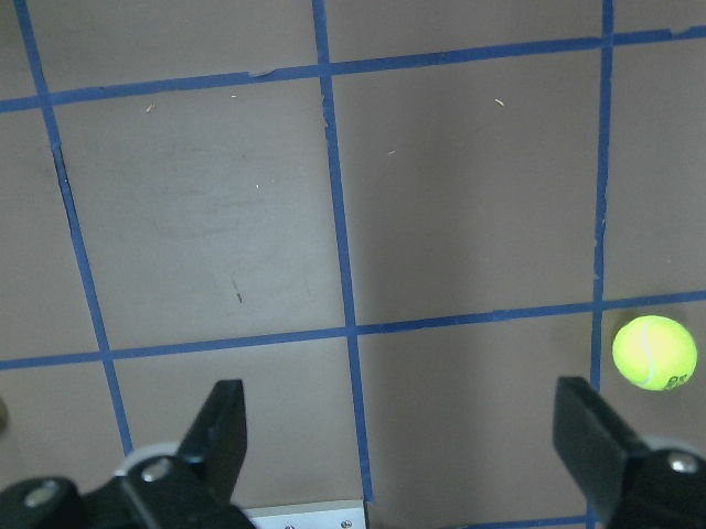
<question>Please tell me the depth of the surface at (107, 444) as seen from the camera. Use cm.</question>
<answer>Around 52.6 cm.</answer>
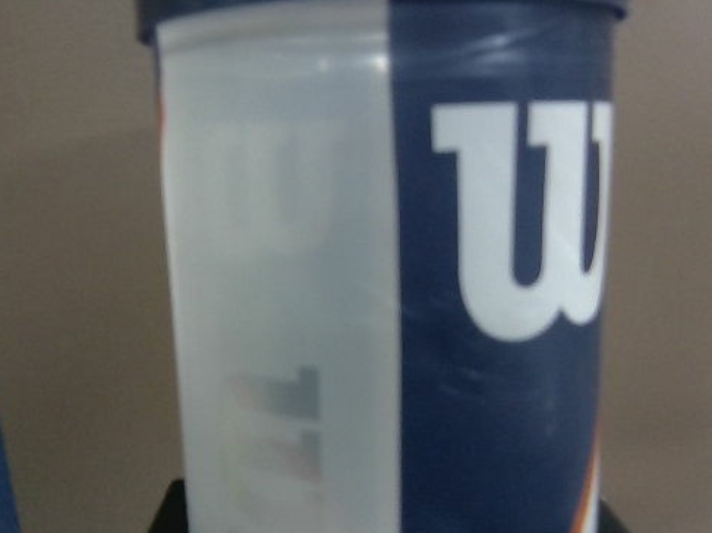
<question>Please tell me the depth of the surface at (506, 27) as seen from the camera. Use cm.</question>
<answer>Around 8.6 cm.</answer>
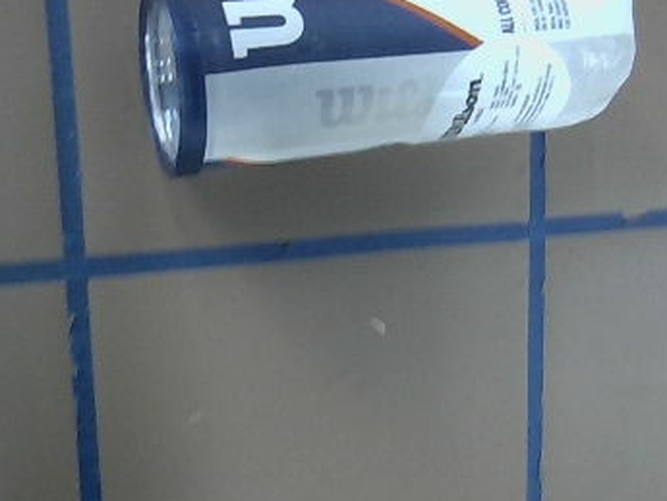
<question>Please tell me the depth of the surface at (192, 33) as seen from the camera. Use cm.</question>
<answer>Around 33.8 cm.</answer>
